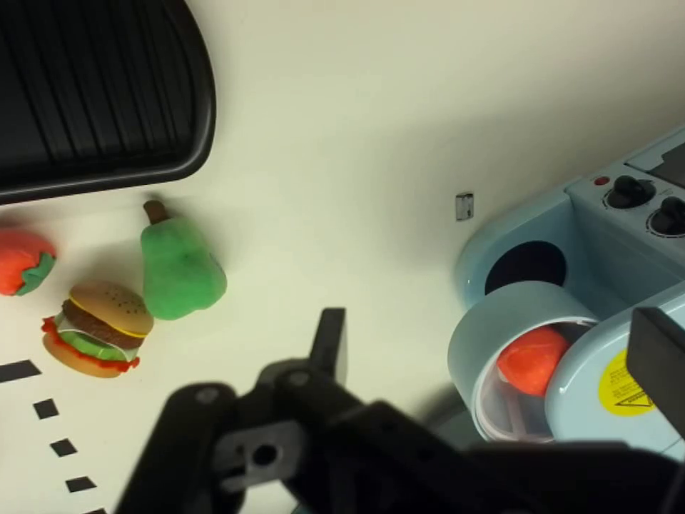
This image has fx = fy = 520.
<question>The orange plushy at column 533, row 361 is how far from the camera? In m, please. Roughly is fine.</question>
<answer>approx. 0.35 meters</answer>
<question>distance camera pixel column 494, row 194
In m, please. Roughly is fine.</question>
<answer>approx. 0.49 meters</answer>
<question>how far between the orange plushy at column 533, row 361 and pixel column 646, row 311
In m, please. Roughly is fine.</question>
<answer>approx. 0.21 meters</answer>
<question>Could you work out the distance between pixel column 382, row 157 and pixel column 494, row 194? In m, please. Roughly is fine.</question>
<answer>approx. 0.12 meters</answer>
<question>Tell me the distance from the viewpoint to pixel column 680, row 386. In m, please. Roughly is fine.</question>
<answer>approx. 0.13 meters</answer>
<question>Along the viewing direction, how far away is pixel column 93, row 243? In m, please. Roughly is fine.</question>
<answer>approx. 0.45 meters</answer>
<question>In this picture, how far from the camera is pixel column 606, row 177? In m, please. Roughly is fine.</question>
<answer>approx. 0.45 meters</answer>
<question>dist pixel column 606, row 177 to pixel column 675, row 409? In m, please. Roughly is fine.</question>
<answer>approx. 0.38 meters</answer>
